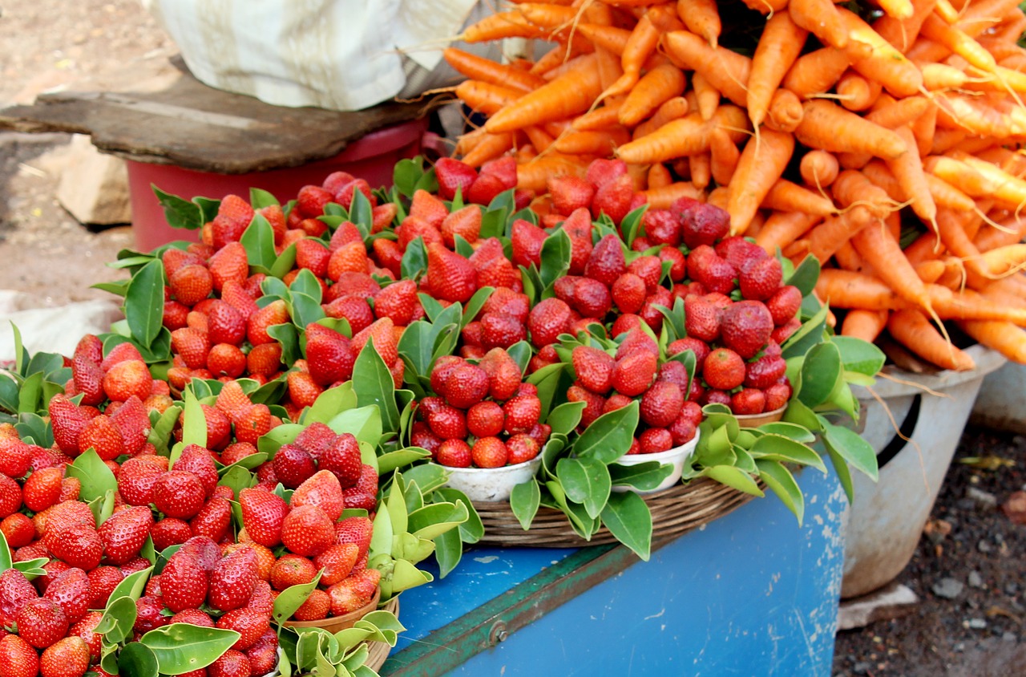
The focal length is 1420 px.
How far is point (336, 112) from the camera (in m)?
1.985
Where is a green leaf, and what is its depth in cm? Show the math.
Position in the image: (146, 302)
Edge pixels: (142, 344), (151, 261)
Span in the image = √((151 - 142)² + (344 - 261)²) = 83 px
Real span ≈ 7.7 cm
Depth = focal length · real span / span in the image = 1420 · 7.7 / 83 = 131.7 cm
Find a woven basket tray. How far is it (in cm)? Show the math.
Position in the image: (660, 504)
Edge pixels: (478, 541), (751, 496)
Span in the image = √((751 - 478)² + (541 - 496)²) = 277 px
Real span ≈ 24.0 cm
Depth = focal length · real span / span in the image = 1420 · 24.0 / 277 = 123.0 cm
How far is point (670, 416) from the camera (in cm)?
121.2
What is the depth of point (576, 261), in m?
1.381
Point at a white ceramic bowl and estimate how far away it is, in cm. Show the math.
Position in the image: (491, 480)
Edge pixels: (446, 485), (537, 469)
Span in the image = √((537 - 446)² + (485 - 469)²) = 92 px
Real span ≈ 7.7 cm
Depth = focal length · real span / span in the image = 1420 · 7.7 / 92 = 118.8 cm
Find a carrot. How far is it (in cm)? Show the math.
Position in the image: (549, 102)
Edge pixels: (486, 128), (598, 80)
Span in the image = √((598 - 486)² + (128 - 80)²) = 122 px
Real span ≈ 14.6 cm
Depth = focal length · real span / span in the image = 1420 · 14.6 / 122 = 169.9 cm
